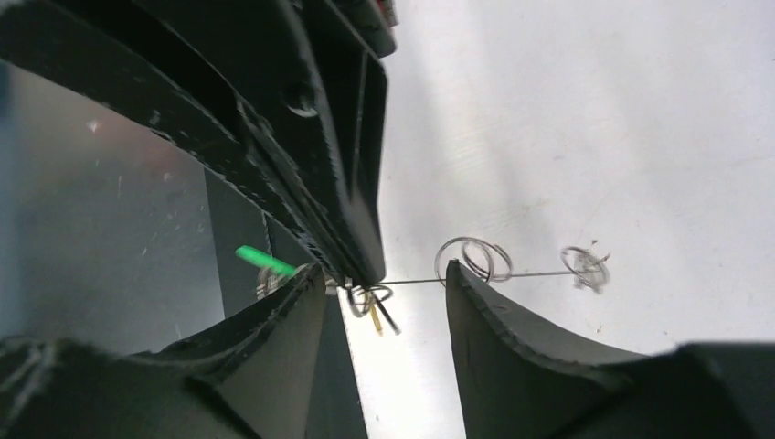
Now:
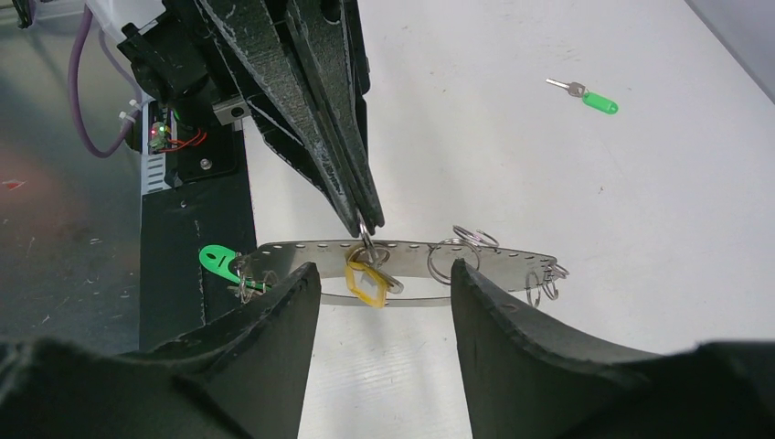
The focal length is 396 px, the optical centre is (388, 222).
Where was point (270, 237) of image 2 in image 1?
hidden
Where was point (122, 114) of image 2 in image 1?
hidden
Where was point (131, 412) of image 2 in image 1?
on the gripper
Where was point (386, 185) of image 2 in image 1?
[452, 85]
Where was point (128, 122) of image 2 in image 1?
hidden
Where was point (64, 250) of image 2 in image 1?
[145, 187]
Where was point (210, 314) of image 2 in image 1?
[276, 246]
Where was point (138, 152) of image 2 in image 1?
hidden
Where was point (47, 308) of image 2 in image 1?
[143, 242]
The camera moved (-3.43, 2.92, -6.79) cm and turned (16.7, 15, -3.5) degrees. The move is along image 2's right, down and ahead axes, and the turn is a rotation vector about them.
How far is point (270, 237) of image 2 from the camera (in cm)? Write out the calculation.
Match in image 1: hidden, so can't triangulate
Depth by eye ≈ 44.1 cm
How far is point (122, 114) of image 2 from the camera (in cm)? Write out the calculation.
Match in image 1: hidden, so can't triangulate
Depth by eye ≈ 51.0 cm
